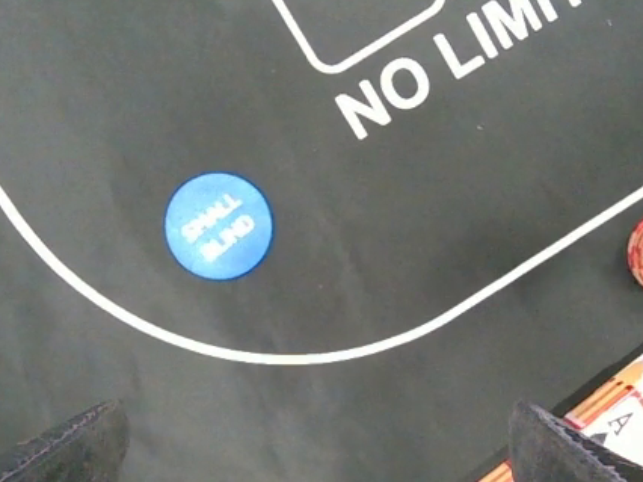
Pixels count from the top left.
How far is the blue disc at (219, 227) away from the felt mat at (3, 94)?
111 mm.
